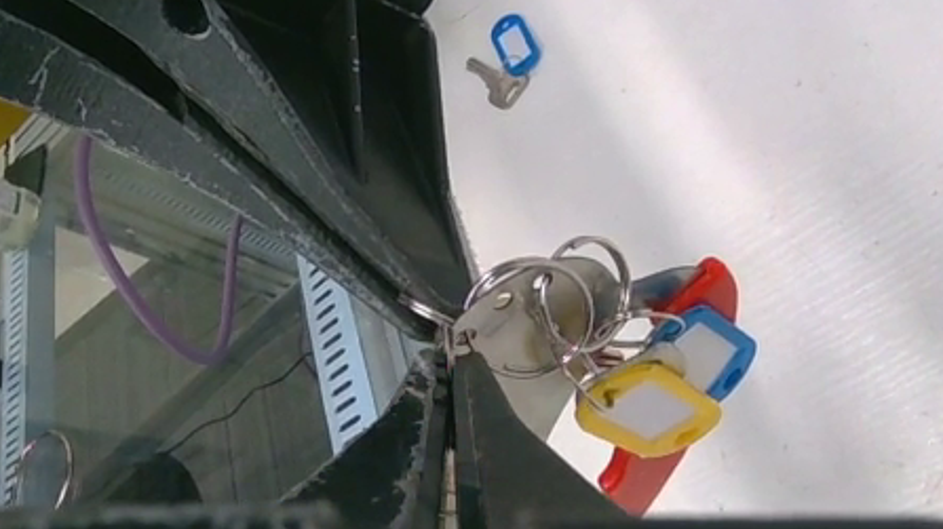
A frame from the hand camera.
**Question:** I'm about to grab the yellow-tagged key at pixel column 652, row 416. How wide is it in centimetres? Round it. Spell it out.
**Answer:** two centimetres

**Question:** Checking: how far is the small silver key at pixel column 503, row 85 from my camera right now in centimetres? Round it. Spell it out.
**Answer:** forty-eight centimetres

**Question:** Let me check the distance from the yellow-tagged key at pixel column 652, row 416 to the small silver key at pixel column 503, row 85. Report lengths in centimetres. Round it. Spell it out.
**Answer:** thirty-five centimetres

